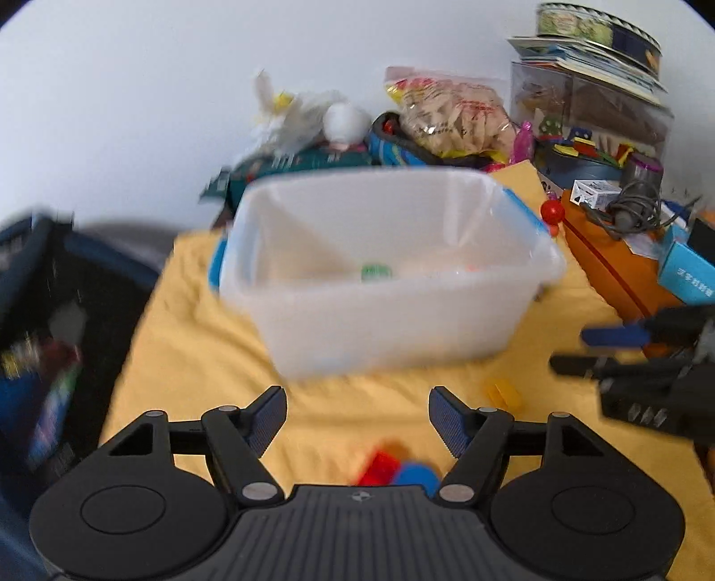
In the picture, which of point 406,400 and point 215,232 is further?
point 215,232

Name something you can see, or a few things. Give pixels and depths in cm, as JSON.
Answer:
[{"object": "yellow-covered table", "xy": [188, 358], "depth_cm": 31.7}]

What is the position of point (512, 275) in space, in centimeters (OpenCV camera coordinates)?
(11.1, -3.0, 21.9)

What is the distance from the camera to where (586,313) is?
1.153 ft

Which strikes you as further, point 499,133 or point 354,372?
point 499,133

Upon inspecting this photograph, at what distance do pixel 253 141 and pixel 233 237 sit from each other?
0.40 m

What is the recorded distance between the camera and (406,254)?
1.296ft

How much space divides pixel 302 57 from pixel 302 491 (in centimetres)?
72.6

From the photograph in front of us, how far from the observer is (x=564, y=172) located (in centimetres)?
51.3

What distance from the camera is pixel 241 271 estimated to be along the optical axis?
22.3cm

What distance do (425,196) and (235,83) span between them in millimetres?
523

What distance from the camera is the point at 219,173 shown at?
681mm

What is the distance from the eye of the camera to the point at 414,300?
0.780 feet

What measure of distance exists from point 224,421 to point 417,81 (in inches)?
27.45

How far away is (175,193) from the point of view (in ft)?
2.30

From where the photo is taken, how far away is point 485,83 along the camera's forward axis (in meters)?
0.56

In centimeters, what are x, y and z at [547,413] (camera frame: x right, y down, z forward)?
(17.8, 8.9, 26.5)

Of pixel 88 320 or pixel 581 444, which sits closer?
pixel 581 444
